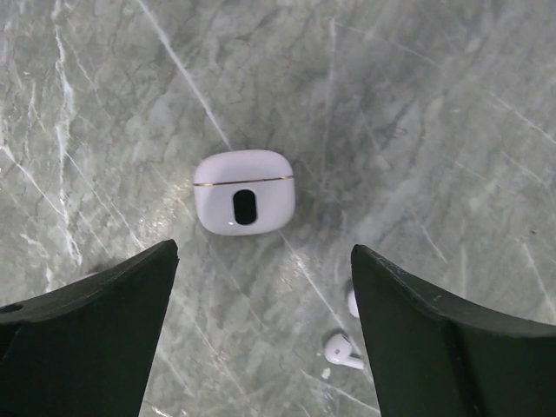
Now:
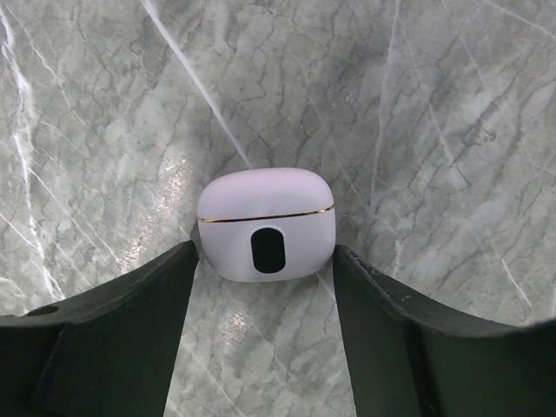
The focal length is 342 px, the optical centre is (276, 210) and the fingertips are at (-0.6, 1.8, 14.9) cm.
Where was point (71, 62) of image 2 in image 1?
[105, 74]
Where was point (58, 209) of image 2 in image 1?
[84, 184]
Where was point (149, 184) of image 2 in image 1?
[156, 164]
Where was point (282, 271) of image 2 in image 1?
[255, 224]
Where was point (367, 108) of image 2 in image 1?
[316, 110]
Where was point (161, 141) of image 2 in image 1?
[167, 132]
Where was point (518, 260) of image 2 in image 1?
[433, 225]
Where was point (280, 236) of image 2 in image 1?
[254, 196]
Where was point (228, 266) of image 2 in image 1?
[215, 220]
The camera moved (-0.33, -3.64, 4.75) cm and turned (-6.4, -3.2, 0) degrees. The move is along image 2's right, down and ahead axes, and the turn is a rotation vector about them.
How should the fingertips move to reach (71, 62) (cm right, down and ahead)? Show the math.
In image 1: (105, 74)
Lens distortion: small
Without the rotation = (105, 74) rotated by (6.4, 3.2, 0) degrees = (120, 32)
Shift in x = 120 - 71 = 49 px
Pixels from centre = 120 - 276 = -156 px
Depth = (focal length * move right - pixels from centre * move ahead) / shift = (342 * (-0.33) - (-156) * 4.75) / 49 = (-112.86 - (-741)) / 49 = 628.14 / 49 = 12.8 cm
Right of the camera = (x - centre x) * depth / focal length = (71 - 276) * 12.8 / 342 = -7.7 cm
Down from the camera = (y - centre y) * depth / focal length = (62 - 210) * 12.8 / 342 = -5.5 cm
From the fingertips = (right, down, depth) - fingertips = (-7.7, -5.5, 12.8) - (-0.6, 1.8, 14.9) = (-7.1, -7.3, -2.1) cm
Between the fingers? no
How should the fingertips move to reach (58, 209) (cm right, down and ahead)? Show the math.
In image 1: (84, 184)
Lens distortion: small
Without the rotation = (84, 184) rotated by (6.4, 3.2, 0) degrees = (106, 146)
Shift in y = 146 - 209 = -63 px
Pixels from centre = 146 - 210 = -64 px
Depth = (focal length * move down - pixels from centre * move ahead) / shift = (342 * (-3.64) - (-64) * 4.75) / (-63) = (-1244.88 - (-304)) / (-63) = -940.88 / (-63) = 14.9 cm
Right of the camera = (x - centre x) * depth / focal length = (58 - 276) * 14.9 / 342 = -9.5 cm
Down from the camera = (y - centre y) * depth / focal length = (209 - 210) * 14.9 / 342 = 0.0 cm
From the fingertips = (right, down, depth) - fingertips = (-9.5, 0.0, 14.9) - (-0.6, 1.8, 14.9) = (-8.9, -1.8, 0.0) cm
Between the fingers? no
